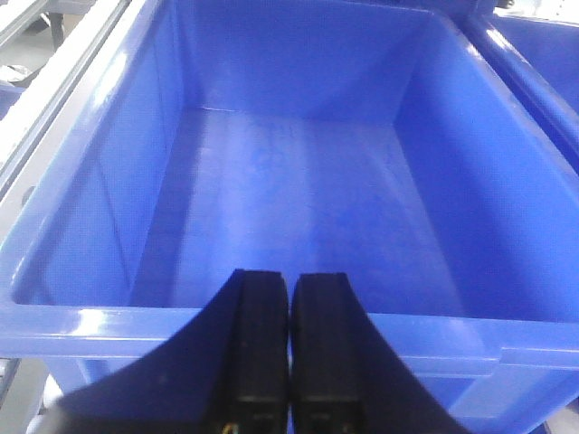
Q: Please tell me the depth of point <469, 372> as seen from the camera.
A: I'd estimate 214 millimeters.
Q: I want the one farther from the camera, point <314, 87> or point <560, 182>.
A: Point <314, 87>.
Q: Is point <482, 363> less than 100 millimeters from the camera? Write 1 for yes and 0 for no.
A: 0
